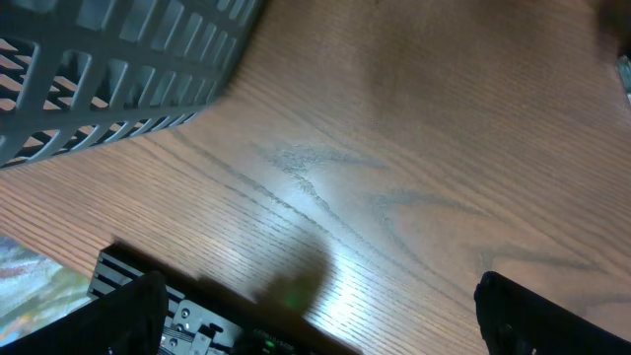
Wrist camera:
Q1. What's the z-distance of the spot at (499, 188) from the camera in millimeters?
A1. 290 millimeters

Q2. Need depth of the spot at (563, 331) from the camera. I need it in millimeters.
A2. 62 millimeters

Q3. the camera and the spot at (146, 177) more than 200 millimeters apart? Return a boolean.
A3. true

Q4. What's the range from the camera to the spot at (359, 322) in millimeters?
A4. 330 millimeters

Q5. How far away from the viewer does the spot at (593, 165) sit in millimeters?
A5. 277 millimeters

